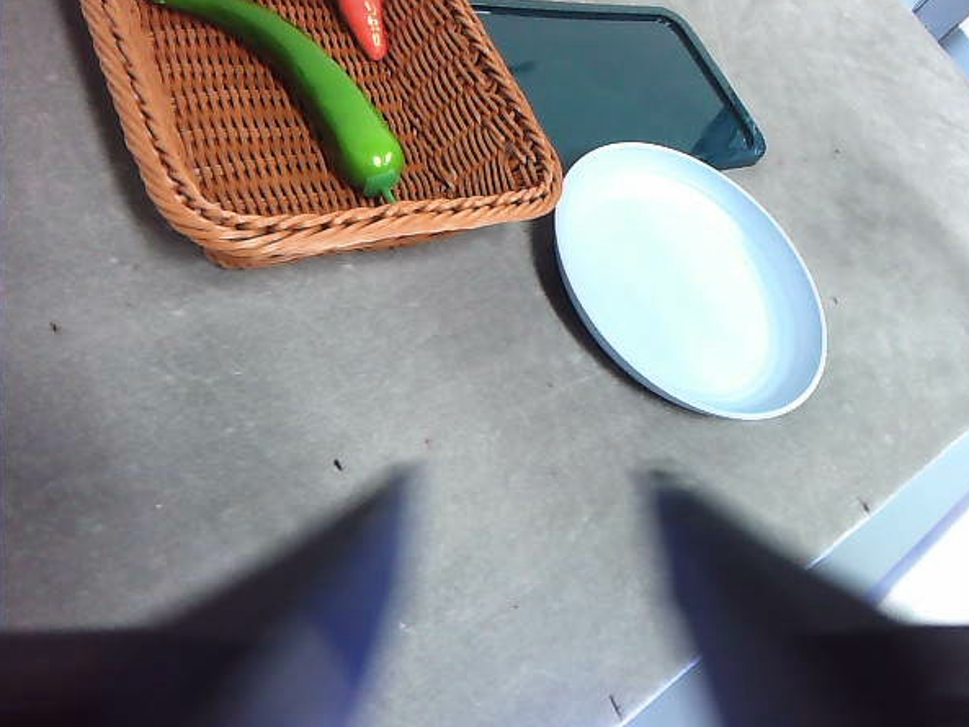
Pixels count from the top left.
Prompt: Ignoring horizontal offset, is the pepper down or up from the basket at (195, 213) in the frame?
Response: up

Prompt: Which way along the left-right axis of the frame is the hand from the pepper?
Response: right

Prompt: Would you say my fingertips are to the right of the basket at (195, 213)? Yes or no?
Response: yes

